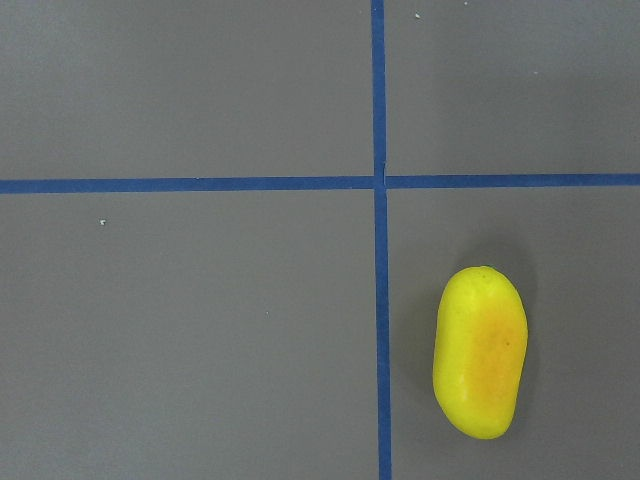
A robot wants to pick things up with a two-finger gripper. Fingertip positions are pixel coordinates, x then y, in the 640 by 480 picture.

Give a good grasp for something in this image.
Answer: [[413, 341], [533, 347]]

